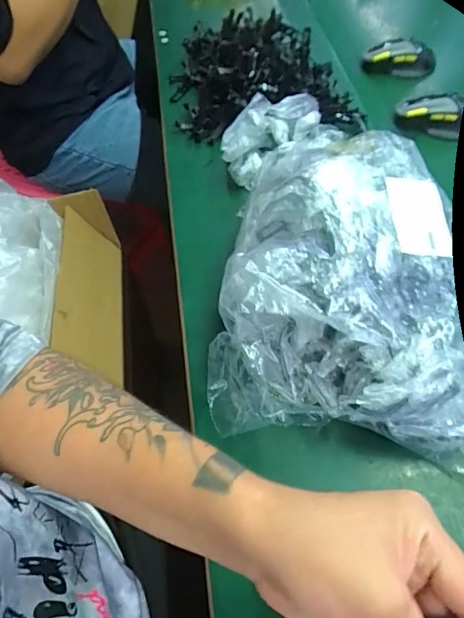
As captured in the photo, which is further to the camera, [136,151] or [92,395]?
[136,151]

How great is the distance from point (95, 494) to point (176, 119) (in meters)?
0.54

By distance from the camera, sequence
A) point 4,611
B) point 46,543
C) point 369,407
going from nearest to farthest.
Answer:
1. point 4,611
2. point 46,543
3. point 369,407

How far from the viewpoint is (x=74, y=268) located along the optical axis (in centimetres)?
87.3

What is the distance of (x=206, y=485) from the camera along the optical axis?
9.55 inches

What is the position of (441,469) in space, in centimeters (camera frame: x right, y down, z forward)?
(17.8, 13.6, 36.7)

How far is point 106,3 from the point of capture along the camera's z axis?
0.97 m

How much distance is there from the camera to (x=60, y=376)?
0.31 meters

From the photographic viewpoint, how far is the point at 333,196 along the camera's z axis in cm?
35.3

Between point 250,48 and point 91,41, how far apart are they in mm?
365

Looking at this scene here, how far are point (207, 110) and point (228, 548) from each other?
553 millimetres

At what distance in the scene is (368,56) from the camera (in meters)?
0.64

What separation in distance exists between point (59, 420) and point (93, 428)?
2.5cm

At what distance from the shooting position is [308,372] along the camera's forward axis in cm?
37.6

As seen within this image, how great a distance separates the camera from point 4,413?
0.959ft

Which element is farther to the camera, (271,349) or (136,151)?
(136,151)

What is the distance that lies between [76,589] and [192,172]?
1.612 feet

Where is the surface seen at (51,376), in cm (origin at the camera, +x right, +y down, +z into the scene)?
(-12.8, 4.8, 30.7)

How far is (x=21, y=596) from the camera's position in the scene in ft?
0.86

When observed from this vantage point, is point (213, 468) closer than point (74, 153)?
Yes

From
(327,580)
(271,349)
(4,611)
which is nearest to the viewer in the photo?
(327,580)

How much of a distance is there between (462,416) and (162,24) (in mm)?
768

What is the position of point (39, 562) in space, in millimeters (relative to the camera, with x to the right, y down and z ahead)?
(-127, 167, 284)
